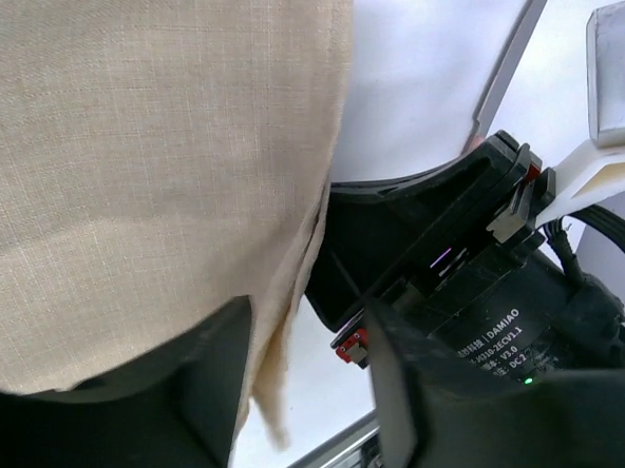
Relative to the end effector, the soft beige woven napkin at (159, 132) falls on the left.
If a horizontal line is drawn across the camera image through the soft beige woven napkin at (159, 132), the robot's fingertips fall below it.
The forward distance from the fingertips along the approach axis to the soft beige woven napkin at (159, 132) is 6.3 cm.
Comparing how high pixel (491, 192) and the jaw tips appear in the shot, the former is higher.
